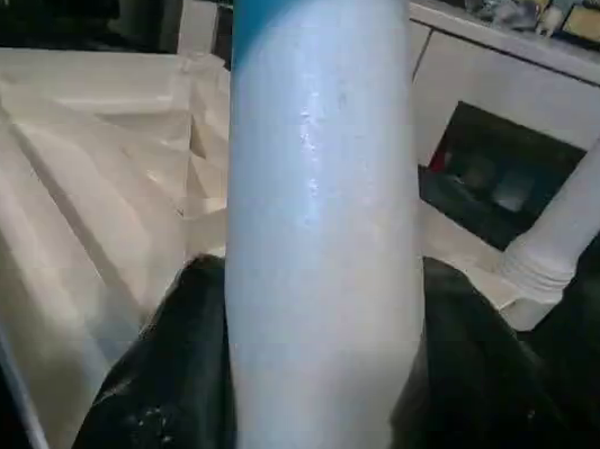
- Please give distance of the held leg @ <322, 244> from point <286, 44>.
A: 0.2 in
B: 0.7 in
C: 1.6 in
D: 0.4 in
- C
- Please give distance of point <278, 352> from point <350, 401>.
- 0.6 in
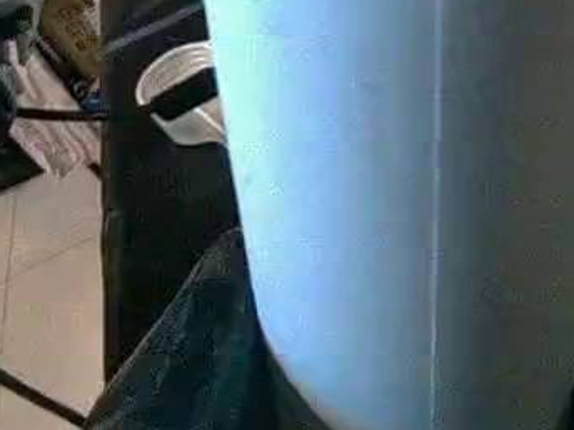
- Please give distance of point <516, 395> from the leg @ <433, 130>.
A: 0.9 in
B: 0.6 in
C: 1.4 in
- C
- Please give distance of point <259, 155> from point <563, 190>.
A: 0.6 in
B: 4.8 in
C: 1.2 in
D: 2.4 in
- C
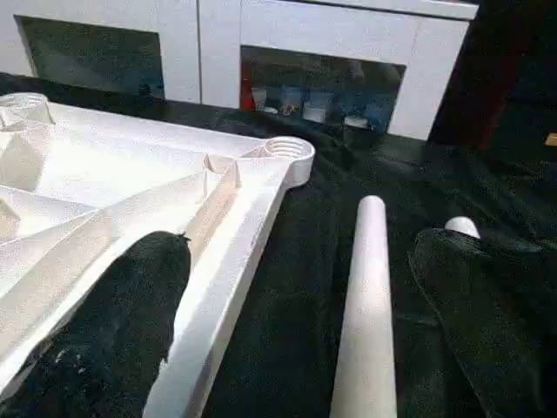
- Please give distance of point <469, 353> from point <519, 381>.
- 0.5 in
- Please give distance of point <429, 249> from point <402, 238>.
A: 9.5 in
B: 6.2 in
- A
